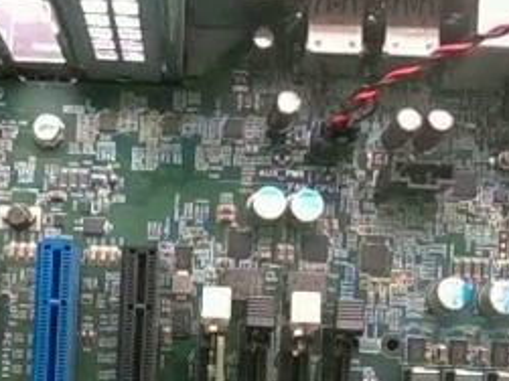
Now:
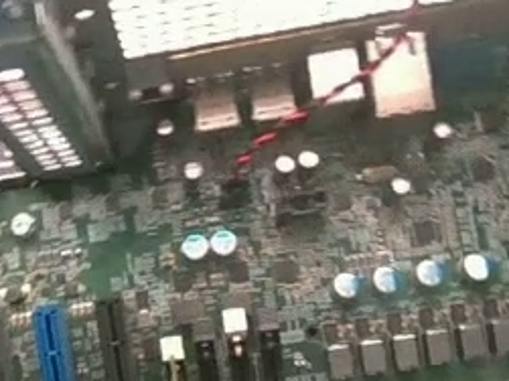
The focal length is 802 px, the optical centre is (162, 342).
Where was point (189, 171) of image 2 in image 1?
[283, 102]
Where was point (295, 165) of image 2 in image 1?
[421, 123]
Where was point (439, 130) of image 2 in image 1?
out of view
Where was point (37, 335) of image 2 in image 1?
[39, 274]
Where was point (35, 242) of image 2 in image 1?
[60, 154]
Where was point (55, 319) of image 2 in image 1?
[67, 258]
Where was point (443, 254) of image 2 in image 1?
out of view
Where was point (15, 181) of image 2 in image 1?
[50, 69]
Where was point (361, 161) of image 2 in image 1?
[500, 140]
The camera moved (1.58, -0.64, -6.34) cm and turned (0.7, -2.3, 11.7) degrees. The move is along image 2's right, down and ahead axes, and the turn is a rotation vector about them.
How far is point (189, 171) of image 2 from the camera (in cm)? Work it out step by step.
In image 1: (283, 102)
Lens distortion: small
Without the rotation = (283, 102) rotated by (-0.7, 2.3, -11.7) degrees = (265, 88)
Shift in y = 88 − 171 = -83 px
Pixels from centre = 88 − 342 = -254 px
Depth = (focal length × move down − pixels from centre × move ahead) / shift = (802 × (-0.64) − (-254) × (-6.34)) / (-83) = (-513.28 − 1610.36) / (-83) = -2123.64 / (-83) = 25.6 cm
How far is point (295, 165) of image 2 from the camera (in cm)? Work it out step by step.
In image 1: (421, 123)
Lens distortion: small
Without the rotation = (421, 123) rotated by (-0.7, 2.3, -11.7) degrees = (406, 79)
Shift in x = 406 − 295 = 111 px
Pixels from centre = 406 − 162 = 244 px
Depth = (focal length × move right − pixels from centre × move ahead) / shift = (802 × 1.58 − 244 × (-6.34)) / 111 = (1267.16 − (-1546.96)) / 111 = 2814.12 / 111 = 25.4 cm
